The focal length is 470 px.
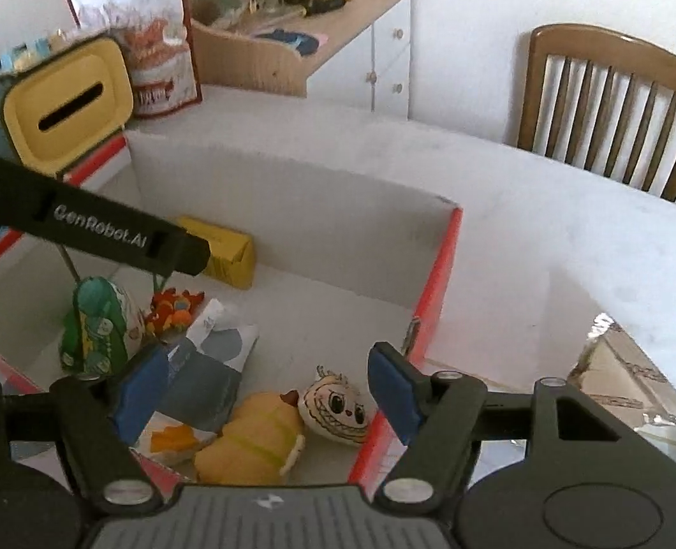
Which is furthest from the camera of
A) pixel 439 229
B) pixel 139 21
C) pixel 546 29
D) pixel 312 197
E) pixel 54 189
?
pixel 546 29

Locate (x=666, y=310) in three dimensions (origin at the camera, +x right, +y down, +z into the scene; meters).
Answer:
(0.301, 0.038, 0.360)

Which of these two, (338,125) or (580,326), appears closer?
(580,326)

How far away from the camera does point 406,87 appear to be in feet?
3.645

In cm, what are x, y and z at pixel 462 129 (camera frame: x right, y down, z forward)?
(33.6, -37.4, 119.7)

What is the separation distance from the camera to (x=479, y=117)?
45.40 inches

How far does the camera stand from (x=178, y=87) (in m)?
0.568

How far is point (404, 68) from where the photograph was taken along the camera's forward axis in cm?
104.2

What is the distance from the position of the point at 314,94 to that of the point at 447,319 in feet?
1.395

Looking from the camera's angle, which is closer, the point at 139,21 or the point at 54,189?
the point at 54,189

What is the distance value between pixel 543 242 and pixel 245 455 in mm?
323

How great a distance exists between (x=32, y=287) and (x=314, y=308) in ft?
0.712

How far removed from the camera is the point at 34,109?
1.353 ft

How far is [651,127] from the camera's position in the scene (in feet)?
2.861

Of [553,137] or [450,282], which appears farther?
[553,137]

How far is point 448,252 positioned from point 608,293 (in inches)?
8.29

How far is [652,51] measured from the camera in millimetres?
739

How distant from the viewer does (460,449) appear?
72mm

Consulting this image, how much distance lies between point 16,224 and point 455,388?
12.8 centimetres

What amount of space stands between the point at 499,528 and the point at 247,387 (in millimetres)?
286

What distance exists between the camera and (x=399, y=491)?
6.1 centimetres

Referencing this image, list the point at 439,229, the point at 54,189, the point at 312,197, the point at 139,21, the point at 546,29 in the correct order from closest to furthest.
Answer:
the point at 54,189 → the point at 439,229 → the point at 312,197 → the point at 139,21 → the point at 546,29

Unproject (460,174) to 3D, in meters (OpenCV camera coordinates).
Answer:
(0.131, -0.103, 0.488)
